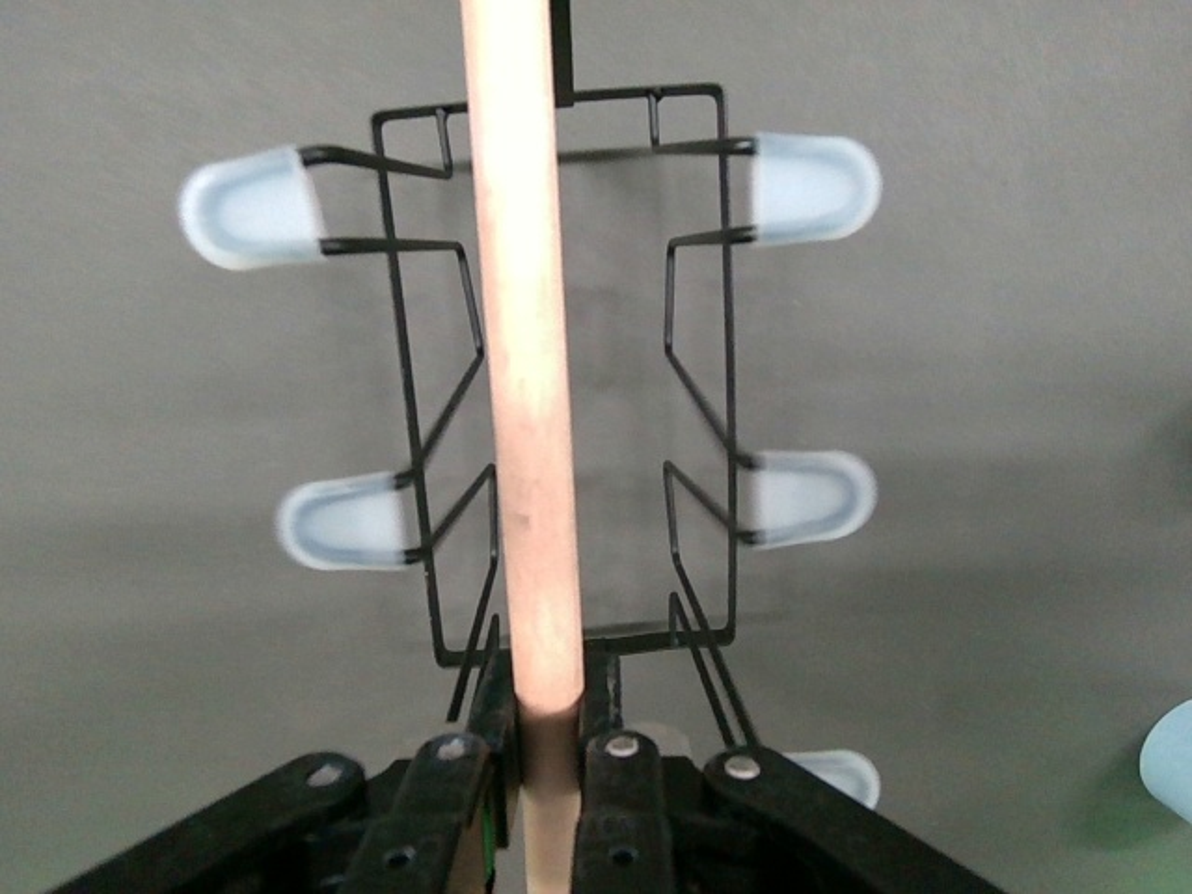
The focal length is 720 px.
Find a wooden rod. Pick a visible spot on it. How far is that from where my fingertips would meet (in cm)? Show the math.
Where the fingertips would meet: at (556, 727), depth ≈ 16.4 cm
Wooden rod: at (507, 32), depth ≈ 11.1 cm
Ahead = object depth - fingertip depth = 11.1 - 16.4 = -5.3 cm
Right of the fingertips ≈ -0.4 cm
Down from the fingertips ≈ -12.8 cm
Straight-line distance = √(ahead² + right² + down²) = √((-5.3)² + (-0.4)² + (-12.8)²) = 13.9 cm
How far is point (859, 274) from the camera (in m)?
0.34
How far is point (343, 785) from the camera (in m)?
0.11
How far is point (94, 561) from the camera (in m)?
0.35
